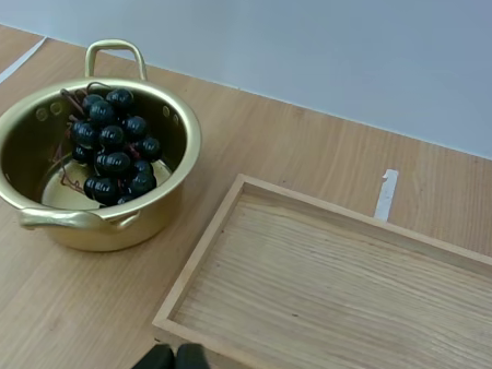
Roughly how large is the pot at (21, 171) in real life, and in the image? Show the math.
True size ≈ 16.0 cm
Edge pixels: (44, 88), (156, 232)
Size in the image = √((156 − 44)² + (232 − 88)²) = 182 px
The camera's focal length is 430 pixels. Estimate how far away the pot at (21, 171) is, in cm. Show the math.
Distance from the camera = focal length × true size ÷ size in the image = 430 × 16.0 ÷ 182 = 37.8 cm
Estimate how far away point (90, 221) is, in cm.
26.4
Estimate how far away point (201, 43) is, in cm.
46.0
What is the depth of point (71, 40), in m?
0.530
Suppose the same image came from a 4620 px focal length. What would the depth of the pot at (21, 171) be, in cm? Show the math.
Distance from the camera = focal length × true size ÷ size in the image = 4620 × 16.0 ÷ 182 = 406.2 cm
